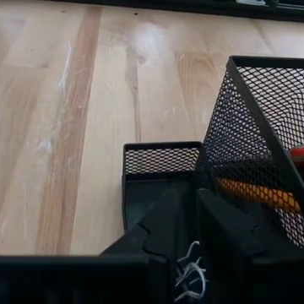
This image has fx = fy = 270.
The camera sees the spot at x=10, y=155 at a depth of two hundred seven millimetres.
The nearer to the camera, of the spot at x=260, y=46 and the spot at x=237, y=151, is the spot at x=237, y=151.
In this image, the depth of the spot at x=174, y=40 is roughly three hundred forty-six millimetres.
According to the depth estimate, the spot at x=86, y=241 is one hundred sixty-nine millimetres from the camera.
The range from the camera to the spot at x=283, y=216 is one hundred three millimetres.
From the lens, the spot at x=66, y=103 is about two hundred fifty-one millimetres away.
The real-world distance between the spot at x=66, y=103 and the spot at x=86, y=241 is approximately one hundred thirty-three millimetres.
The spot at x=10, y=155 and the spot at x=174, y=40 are two hundred forty-two millimetres apart.
